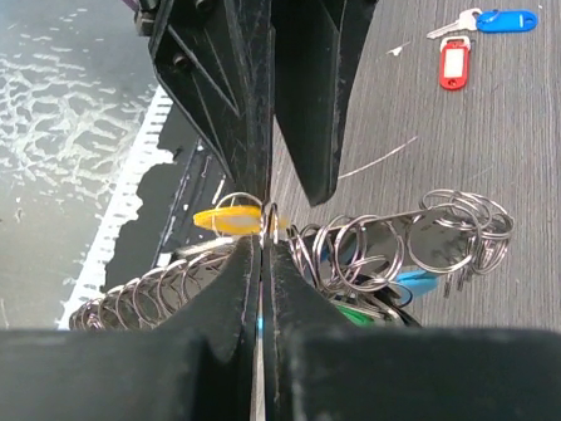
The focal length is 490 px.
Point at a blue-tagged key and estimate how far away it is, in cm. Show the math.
Position in the image: (492, 21)
Opposite edges: (476, 21), (536, 21)
Size in pixels = 536 − 476 = 60 px
Physical size ≈ 4.9 cm
Distance = focal length × physical size / size in pixels = 490 × 4.9 / 60 = 40.0 cm
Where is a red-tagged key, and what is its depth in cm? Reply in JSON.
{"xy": [456, 47], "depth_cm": 42.4}
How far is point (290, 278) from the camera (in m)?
0.108
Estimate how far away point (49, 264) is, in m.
0.429
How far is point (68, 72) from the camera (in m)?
0.551
